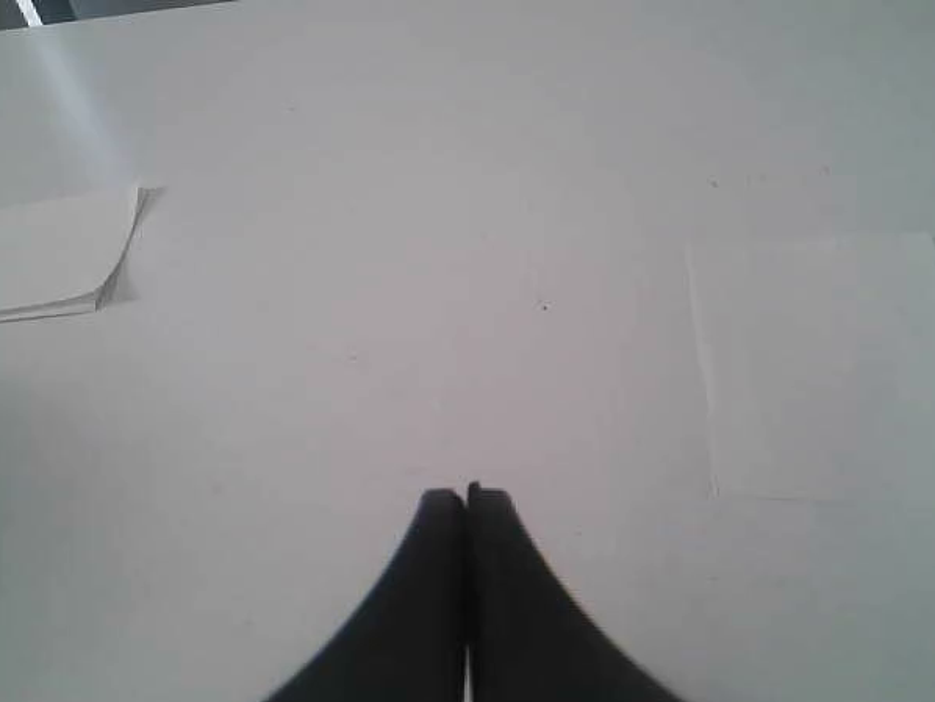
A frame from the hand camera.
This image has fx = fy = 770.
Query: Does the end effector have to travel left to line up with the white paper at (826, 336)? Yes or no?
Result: no
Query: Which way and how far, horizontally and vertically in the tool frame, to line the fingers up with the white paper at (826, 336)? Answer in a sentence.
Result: Shift 147 millimetres to the right and 36 millimetres down.
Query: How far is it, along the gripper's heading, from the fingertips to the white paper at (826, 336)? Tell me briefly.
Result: The white paper at (826, 336): 190 millimetres.
